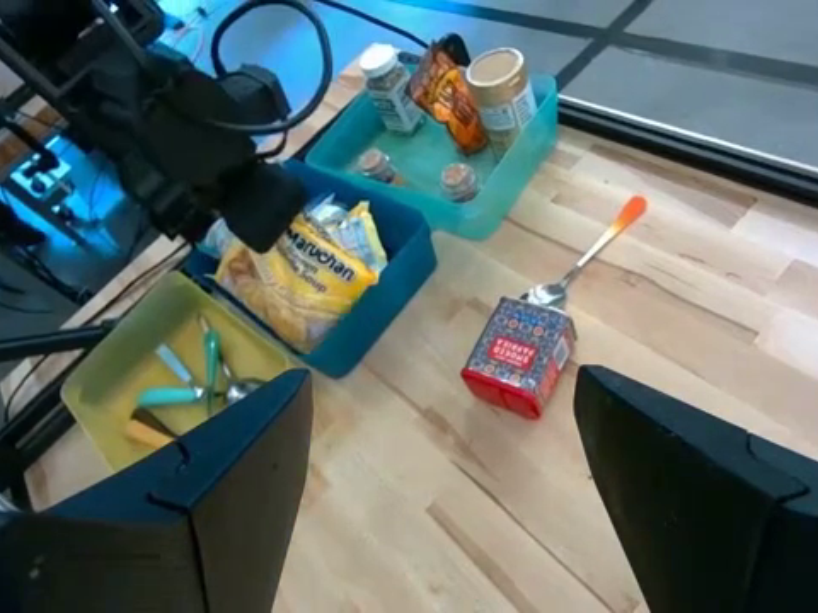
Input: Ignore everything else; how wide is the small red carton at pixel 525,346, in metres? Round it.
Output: About 0.07 m
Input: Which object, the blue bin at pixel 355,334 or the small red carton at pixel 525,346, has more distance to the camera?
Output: The blue bin
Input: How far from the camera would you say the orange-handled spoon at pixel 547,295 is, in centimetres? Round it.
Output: About 50 cm
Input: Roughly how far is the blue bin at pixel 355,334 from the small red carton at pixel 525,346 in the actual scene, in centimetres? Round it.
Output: About 17 cm
